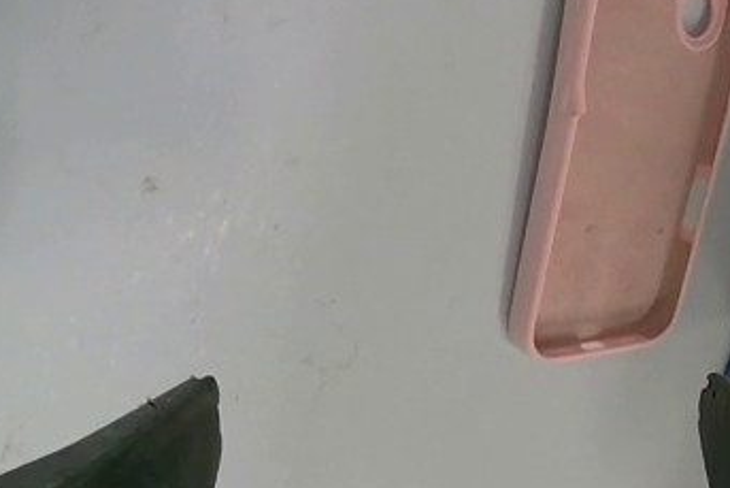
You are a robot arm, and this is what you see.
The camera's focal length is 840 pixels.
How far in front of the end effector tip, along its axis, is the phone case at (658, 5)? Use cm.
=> 15.7
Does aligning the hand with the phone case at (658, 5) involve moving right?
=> Yes
